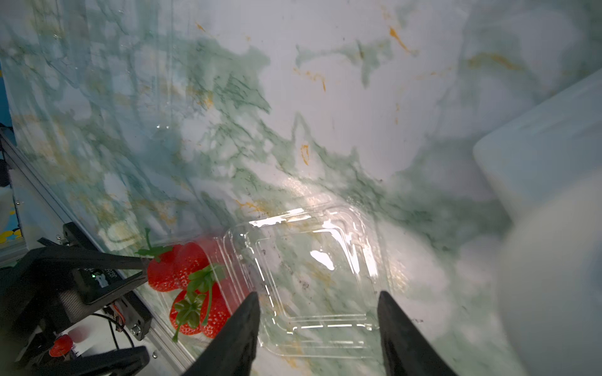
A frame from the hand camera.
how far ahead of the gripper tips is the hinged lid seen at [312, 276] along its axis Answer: 1.7 inches
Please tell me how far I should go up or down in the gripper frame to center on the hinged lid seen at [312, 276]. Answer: 1.3 inches down
